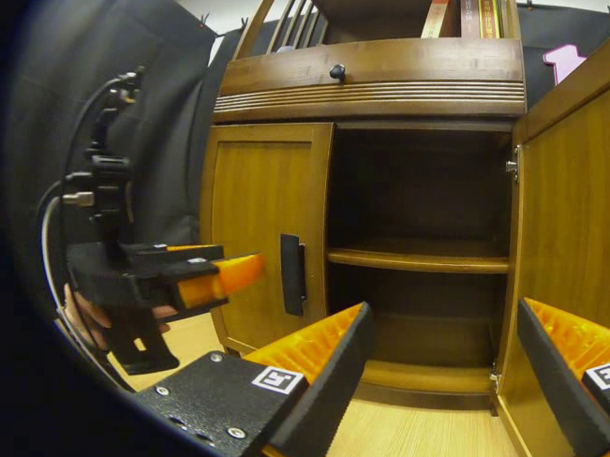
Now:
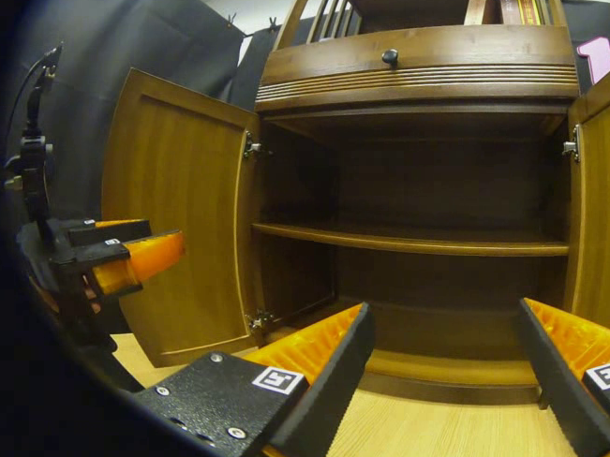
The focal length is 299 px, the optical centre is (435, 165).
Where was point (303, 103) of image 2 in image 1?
[256, 116]
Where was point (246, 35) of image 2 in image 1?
[218, 35]
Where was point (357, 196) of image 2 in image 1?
hidden
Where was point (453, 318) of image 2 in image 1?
[410, 324]
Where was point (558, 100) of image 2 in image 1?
[504, 118]
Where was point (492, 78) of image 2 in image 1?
[437, 94]
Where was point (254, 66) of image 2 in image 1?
[220, 71]
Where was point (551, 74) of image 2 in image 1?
[498, 91]
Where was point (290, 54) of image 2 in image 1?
[247, 65]
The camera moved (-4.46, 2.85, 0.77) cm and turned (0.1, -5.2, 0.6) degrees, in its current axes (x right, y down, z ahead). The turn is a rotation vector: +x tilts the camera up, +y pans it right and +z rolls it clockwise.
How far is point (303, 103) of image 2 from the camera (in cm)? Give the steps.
Match in image 1: (256, 116)
Lens distortion: too large to triangulate
Estimated depth ≈ 48.8 cm
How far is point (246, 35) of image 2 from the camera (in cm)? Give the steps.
Match in image 1: (218, 35)
Lens distortion: too large to triangulate
Estimated depth ≈ 125.3 cm
